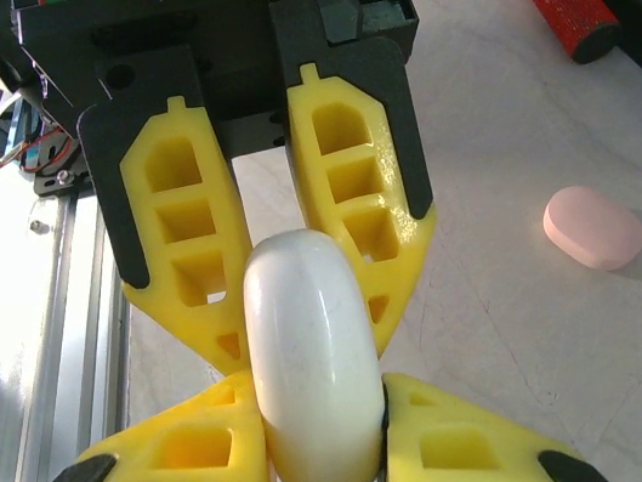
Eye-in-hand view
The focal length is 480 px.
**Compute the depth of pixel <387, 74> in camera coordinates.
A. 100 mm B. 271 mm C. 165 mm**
A

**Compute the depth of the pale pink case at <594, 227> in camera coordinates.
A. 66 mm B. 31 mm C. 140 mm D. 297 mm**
D

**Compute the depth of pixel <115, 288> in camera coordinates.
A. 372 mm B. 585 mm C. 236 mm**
A

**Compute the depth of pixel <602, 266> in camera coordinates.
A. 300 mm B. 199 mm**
A

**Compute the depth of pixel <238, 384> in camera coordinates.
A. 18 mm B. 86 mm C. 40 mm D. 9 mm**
B

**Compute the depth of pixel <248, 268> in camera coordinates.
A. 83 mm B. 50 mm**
A

